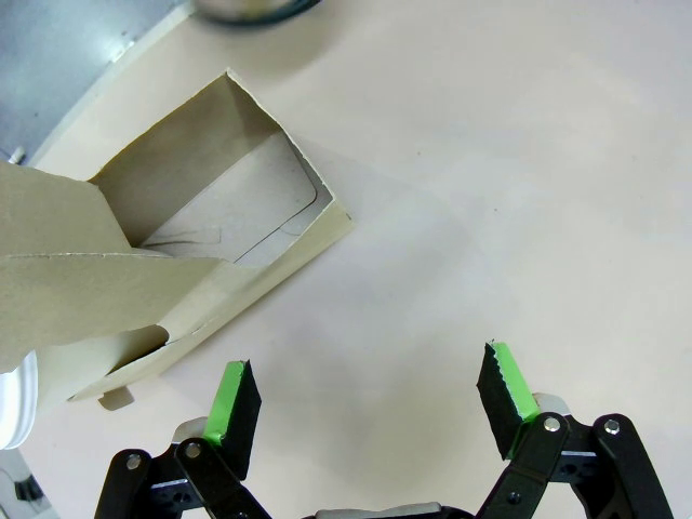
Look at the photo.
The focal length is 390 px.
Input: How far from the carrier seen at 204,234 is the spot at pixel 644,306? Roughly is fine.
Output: approx. 31 cm
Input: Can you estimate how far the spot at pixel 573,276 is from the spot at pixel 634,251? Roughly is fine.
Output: approx. 5 cm
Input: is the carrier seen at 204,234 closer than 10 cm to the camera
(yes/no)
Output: no
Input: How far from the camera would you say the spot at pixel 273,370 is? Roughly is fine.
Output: approx. 25 cm
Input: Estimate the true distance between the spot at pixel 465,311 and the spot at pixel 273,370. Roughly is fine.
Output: approx. 13 cm
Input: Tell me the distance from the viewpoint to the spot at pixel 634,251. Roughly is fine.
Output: approx. 21 cm
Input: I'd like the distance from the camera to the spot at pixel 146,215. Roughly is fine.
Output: approx. 23 cm
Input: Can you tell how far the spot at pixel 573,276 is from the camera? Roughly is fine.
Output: approx. 22 cm
